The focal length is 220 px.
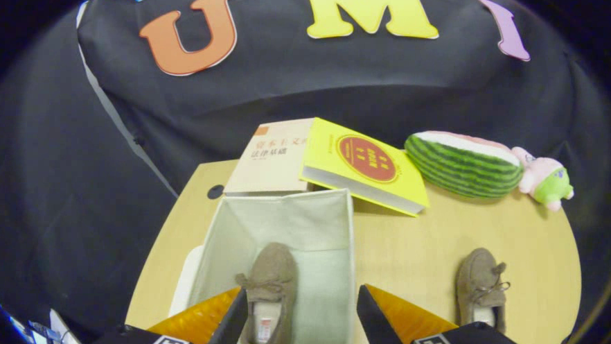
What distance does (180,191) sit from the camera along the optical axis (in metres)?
0.938

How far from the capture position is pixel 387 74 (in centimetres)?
53.3

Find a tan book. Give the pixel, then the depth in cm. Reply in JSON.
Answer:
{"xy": [271, 158], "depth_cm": 47.0}

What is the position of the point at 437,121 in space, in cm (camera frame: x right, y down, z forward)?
(41.0, -19.8, 59.5)

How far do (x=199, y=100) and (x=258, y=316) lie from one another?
70.0 cm

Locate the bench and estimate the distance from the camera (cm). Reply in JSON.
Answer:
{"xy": [404, 254], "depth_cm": 35.0}

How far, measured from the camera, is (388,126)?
641mm

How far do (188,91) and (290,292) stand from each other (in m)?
0.711

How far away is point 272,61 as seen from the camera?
548 millimetres

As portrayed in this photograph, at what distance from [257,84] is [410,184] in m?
0.505

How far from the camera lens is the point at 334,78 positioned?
1.856 ft

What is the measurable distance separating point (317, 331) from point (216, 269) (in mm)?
191

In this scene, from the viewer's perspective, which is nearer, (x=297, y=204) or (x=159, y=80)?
(x=297, y=204)

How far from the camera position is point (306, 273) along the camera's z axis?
1.129 feet

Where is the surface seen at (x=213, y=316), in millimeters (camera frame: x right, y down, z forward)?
(-50, 86, 87)

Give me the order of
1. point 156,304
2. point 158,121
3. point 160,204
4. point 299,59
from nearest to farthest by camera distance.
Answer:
point 156,304 → point 299,59 → point 158,121 → point 160,204

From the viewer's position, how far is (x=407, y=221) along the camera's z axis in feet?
1.331

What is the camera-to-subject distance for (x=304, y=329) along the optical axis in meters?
0.261

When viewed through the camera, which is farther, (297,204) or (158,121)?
(158,121)

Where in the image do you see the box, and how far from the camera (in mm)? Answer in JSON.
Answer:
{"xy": [335, 282], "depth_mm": 322}
